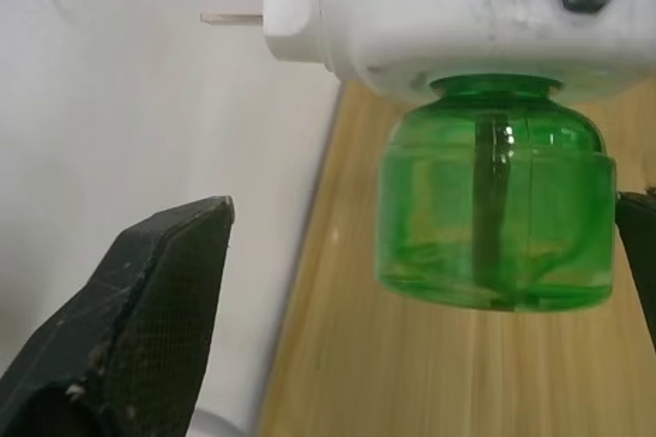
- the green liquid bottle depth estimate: 8.2 centimetres.
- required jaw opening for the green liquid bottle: 3.8 centimetres.
